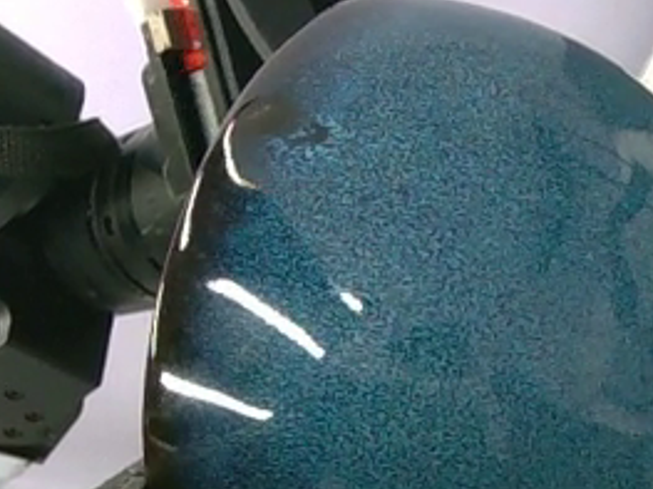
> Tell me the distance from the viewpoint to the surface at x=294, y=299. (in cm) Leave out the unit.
11.8
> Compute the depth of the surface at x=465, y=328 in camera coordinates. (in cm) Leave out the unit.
11.4
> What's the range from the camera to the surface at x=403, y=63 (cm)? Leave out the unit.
13.2
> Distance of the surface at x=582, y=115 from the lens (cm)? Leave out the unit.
12.9
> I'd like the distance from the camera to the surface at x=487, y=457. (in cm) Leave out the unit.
11.3
